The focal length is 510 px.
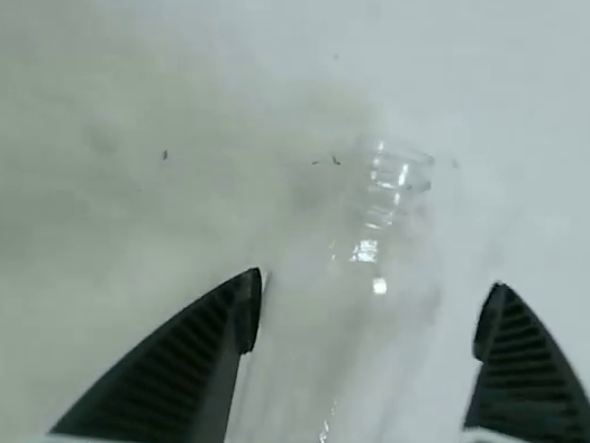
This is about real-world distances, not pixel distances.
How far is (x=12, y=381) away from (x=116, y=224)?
0.06 meters

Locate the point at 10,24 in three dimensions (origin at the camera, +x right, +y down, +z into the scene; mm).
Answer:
(-68, -47, 123)

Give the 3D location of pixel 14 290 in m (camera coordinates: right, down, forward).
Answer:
(-0.078, 0.019, 0.143)

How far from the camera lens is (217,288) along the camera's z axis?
0.409 feet

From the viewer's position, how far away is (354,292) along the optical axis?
14.8 cm

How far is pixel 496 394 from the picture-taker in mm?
88

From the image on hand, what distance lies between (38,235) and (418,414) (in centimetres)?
12.6

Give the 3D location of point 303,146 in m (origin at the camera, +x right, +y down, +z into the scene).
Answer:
(0.002, -0.020, 0.134)

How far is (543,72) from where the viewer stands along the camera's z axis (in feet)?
0.43

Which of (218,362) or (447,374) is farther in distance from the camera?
(447,374)

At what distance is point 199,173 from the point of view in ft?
0.44

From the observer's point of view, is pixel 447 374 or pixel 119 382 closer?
pixel 119 382

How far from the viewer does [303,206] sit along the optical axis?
139mm

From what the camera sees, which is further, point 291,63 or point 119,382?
point 291,63

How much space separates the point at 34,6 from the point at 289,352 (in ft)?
0.37

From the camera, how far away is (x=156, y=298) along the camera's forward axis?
0.14m

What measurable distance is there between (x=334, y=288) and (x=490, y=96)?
0.220 feet

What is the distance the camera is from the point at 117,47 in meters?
0.12

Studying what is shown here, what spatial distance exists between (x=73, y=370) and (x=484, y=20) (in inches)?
5.87

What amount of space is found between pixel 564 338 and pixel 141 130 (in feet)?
0.46

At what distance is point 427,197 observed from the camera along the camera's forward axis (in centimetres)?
14.0
